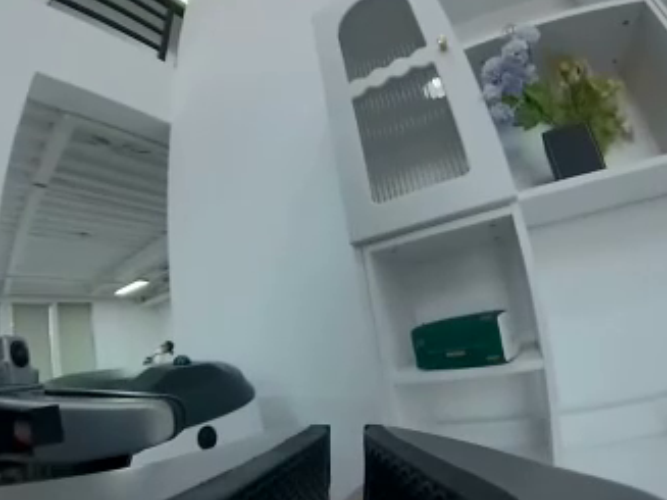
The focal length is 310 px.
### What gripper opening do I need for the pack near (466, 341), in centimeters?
Just about 8.4 cm.

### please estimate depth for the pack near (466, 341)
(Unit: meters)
Roughly 0.468 m.

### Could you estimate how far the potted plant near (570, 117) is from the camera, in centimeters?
About 45.5 cm from the camera.

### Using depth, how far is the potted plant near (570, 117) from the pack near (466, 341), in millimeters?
~445 mm

